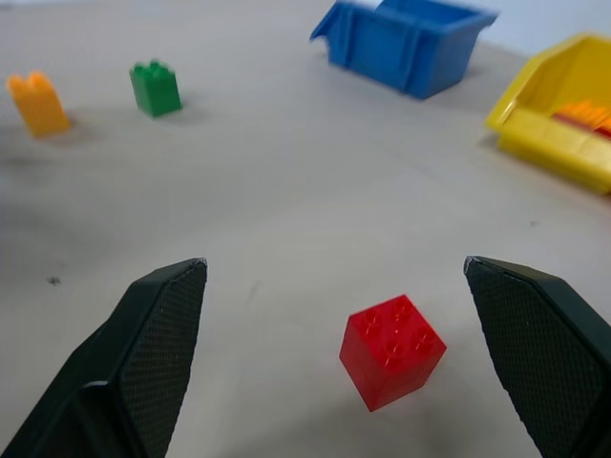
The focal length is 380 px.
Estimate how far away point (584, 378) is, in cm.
6.1
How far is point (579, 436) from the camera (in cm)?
6.2
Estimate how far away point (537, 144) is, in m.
0.32
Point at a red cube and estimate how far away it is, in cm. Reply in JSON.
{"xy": [391, 352], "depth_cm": 15.0}
